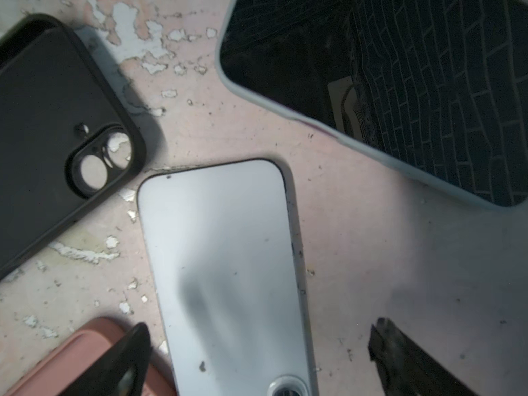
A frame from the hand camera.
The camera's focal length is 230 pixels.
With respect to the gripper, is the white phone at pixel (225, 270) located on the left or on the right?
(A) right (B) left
(B)

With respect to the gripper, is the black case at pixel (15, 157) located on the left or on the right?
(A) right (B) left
(B)

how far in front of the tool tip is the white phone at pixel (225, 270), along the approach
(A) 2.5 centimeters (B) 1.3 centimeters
(A)

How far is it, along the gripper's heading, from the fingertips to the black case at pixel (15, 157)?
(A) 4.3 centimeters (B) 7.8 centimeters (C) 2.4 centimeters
(A)

